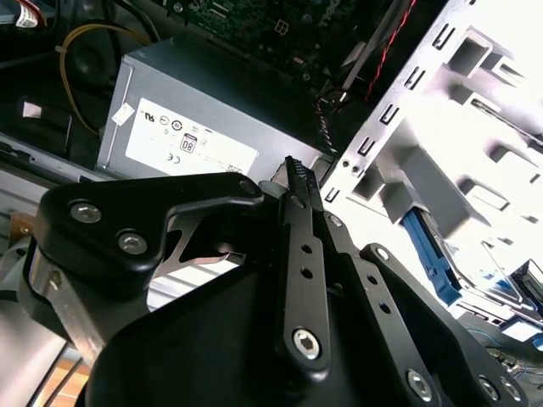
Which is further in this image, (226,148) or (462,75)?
(462,75)

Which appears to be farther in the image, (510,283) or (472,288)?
(510,283)

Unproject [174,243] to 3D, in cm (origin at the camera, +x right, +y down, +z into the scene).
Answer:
(-2.7, 1.2, 9.5)

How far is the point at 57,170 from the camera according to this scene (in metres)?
0.217

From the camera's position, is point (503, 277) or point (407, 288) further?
point (503, 277)

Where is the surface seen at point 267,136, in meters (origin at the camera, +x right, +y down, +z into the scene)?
(-0.002, -0.040, 0.210)

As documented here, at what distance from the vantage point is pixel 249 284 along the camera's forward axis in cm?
8.3

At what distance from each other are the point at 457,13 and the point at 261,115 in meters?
0.115

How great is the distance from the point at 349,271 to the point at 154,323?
0.176 feet

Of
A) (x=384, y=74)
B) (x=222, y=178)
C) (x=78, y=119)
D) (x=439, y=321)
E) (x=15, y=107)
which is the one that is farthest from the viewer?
(x=78, y=119)

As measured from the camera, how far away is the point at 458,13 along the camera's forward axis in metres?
0.157

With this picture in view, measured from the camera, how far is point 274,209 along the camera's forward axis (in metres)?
0.119

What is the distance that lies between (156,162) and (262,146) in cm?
7.2

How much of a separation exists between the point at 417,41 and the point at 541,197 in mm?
351

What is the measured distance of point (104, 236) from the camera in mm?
71

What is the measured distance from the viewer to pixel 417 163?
14.04 inches

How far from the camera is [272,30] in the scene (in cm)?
30.2

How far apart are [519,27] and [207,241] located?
363mm

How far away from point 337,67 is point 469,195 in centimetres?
24.6

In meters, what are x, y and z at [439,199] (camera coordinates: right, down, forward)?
(0.149, -0.002, 0.295)

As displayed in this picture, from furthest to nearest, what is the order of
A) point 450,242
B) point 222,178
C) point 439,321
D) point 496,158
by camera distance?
point 496,158 → point 450,242 → point 222,178 → point 439,321

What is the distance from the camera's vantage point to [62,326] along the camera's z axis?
81 millimetres

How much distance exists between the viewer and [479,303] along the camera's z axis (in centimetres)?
28.4
